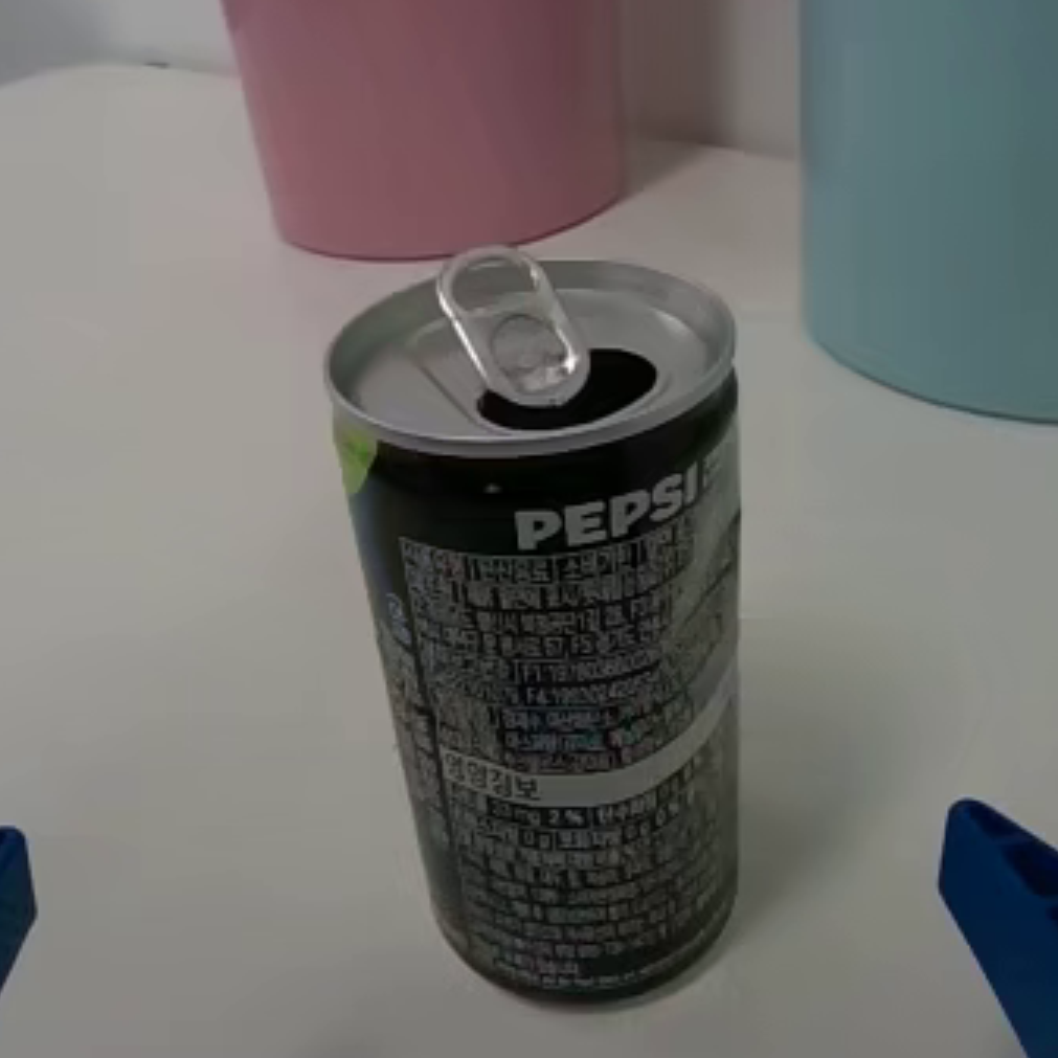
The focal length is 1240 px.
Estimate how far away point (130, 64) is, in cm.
83.2
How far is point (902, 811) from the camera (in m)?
0.217
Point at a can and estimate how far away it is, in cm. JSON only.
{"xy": [547, 651], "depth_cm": 15.1}
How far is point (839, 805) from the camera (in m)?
0.221
